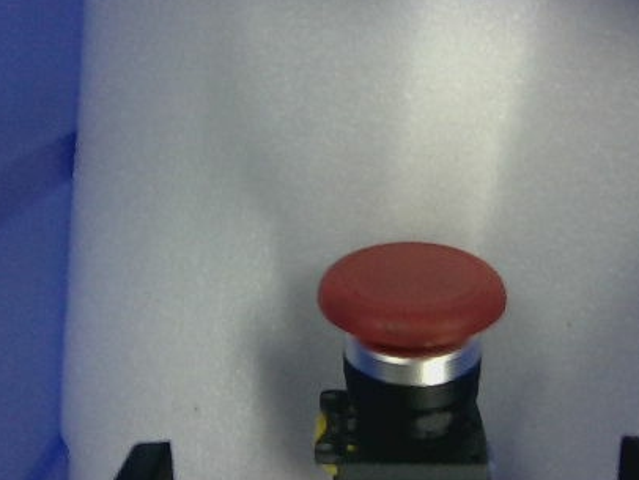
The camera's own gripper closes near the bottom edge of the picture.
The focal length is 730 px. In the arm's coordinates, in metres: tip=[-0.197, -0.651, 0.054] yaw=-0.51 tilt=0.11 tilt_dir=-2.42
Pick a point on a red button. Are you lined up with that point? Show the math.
Red button: pixel (414, 299)
Spot straight below the gripper: (392, 457)
Gap right in the image ≈ 0.005 m
Gap up in the image ≈ 0.037 m
Image right, in the arm's axes = (cos(yaw), sin(yaw)) = (cos(-0.51), sin(-0.51)) = (0.873, -0.488)
Image up, in the arm's axes = (-sin(yaw), cos(yaw)) = (0.488, 0.873)
Move = gap right * image right + gap up * image up = 0.005 * (0.873, -0.488) + 0.037 * (0.488, 0.873) = (0.022, 0.030) m
Target = tip + move = (-0.197, -0.651) + (0.022, 0.030) = (-0.175, -0.621) m
Length of the move = sqrt(0.022^2 + 0.030^2) = 0.037 m
Lined up (within 0.02 m)? 0.037 >= 0.02, so no
